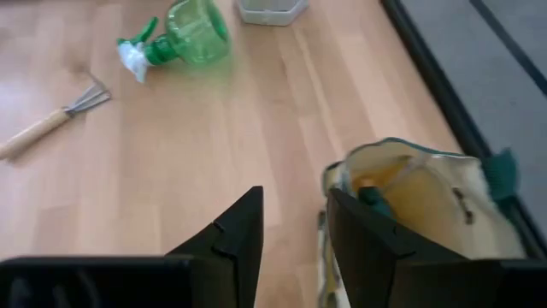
| gap fingertips the wooden tool handle at pixel (21,140) (millimetres) | 407 |
